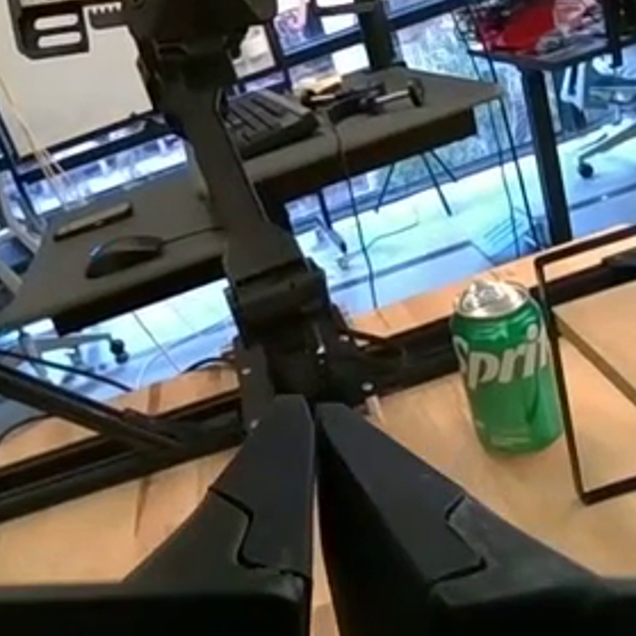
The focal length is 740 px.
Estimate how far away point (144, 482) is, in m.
0.689
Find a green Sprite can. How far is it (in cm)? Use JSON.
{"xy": [500, 338], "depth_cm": 50.8}
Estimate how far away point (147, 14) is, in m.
0.345
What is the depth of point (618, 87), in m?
2.962
